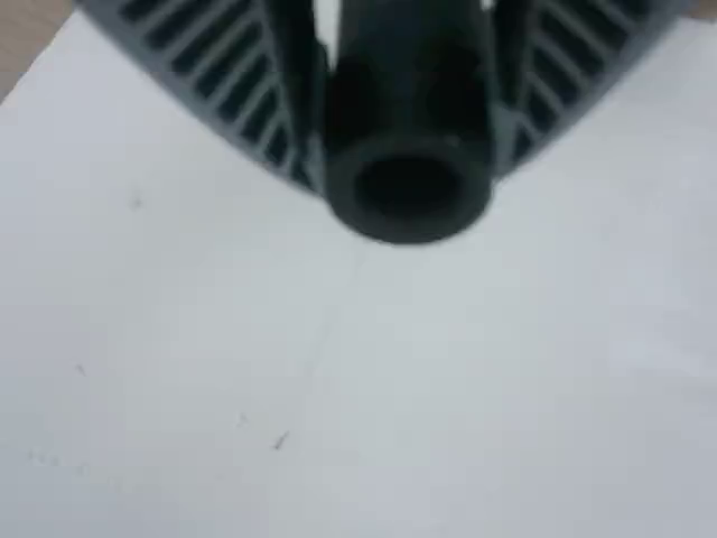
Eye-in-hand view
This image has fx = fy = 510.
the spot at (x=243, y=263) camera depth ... 24.3 cm
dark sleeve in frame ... yes
